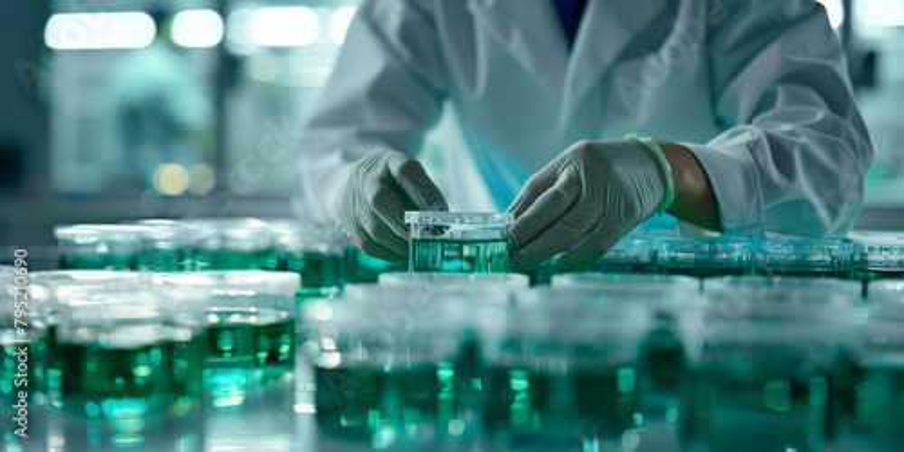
Question: the depth at the lab coat cuff at (x=733, y=187)? Tell me briefly.
Answer: Roughly 44.7 in from the viewpoint.

Question: Which is more close to camera, the transparent plastic lid at (x=791, y=288) or the white latex glove at (x=588, y=201)? Tell me briefly.
Answer: Should be the transparent plastic lid.

Question: Okay, and how long is the petri dish at (x=458, y=281)? Tell me briefly.
Answer: Approximately 3.4 in.

Question: In this image, is the white latex glove at (x=588, y=201) narrower than 8 in? True or false?
Answer: true

Question: What is the true 3D distance from the petri dish at (x=458, y=281) to the clear petri dish lid at (x=423, y=295)? Tell me briefly.
Answer: It's about 2.5 in.

Question: What would the clear petri dish lid at (x=423, y=295) measure tip to tip? Tell me briefly.
Answer: 3.5 in.

Question: Straight-line distance, the transparent plastic lid at (x=791, y=288) to the white latex glove at (x=588, y=201)? Tell me briefly.
Answer: Straight line: 11.7 in.

